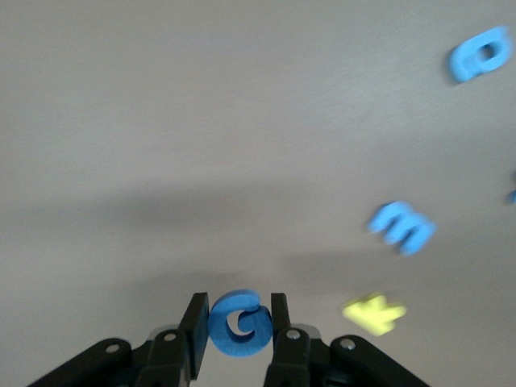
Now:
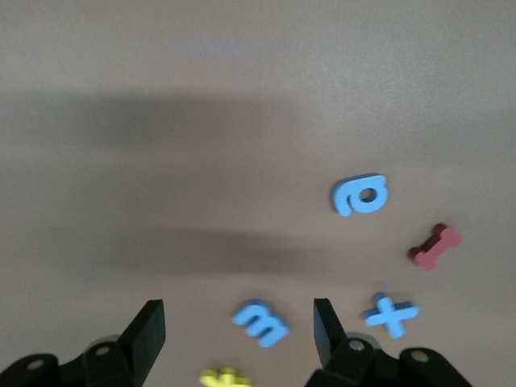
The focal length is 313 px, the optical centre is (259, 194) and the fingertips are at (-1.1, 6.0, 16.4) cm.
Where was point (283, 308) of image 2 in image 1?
[424, 202]
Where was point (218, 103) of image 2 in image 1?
out of view
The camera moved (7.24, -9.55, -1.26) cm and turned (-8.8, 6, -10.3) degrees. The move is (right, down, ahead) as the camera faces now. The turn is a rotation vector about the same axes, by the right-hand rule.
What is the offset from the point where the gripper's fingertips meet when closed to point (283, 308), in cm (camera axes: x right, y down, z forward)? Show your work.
Same point in image 1: (424, 202)
Lens distortion: small
Without the rotation = (424, 202) rotated by (8.8, -6, 10.3) degrees = (385, 180)
Shift in y = 180 - 308 = -128 px
Pixels from centre = 180 - 194 = -14 px
Depth = (focal length × move down - pixels from centre × move ahead) / shift = (313 × (-9.55) - (-14) × (-1.26)) / (-128) = (-2989.15 - 17.64) / (-128) = -3006.79 / (-128) = 23.5 cm
Right of the camera = (x - centre x) × depth / focal length = (283 - 259) × 23.5 / 313 = 1.8 cm
Down from the camera = (y - centre y) × depth / focal length = (308 - 194) × 23.5 / 313 = 8.6 cm
From the fingertips = (right, down, depth) - fingertips = (1.8, 8.6, 23.5) - (-1.1, 6.0, 16.4) = (2.9, 2.6, 7.1) cm
Between the fingers? no
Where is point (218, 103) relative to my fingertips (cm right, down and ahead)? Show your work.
Same point in image 1: out of view, so can't triangulate
Estimated depth ≈ 19.3 cm
Right of the camera = (x - centre x) × depth / focal length = (218 - 259) × 19.3 / 313 = -2.5 cm
Down from the camera = (y - centre y) × depth / focal length = (103 - 194) × 19.3 / 313 = -5.6 cm
From the fingertips = (right, down, depth) - fingertips = (-2.5, -5.6, 19.3) - (-1.1, 6.0, 16.4) = (-1.4, -11.6, 2.9) cm
Between the fingers? no
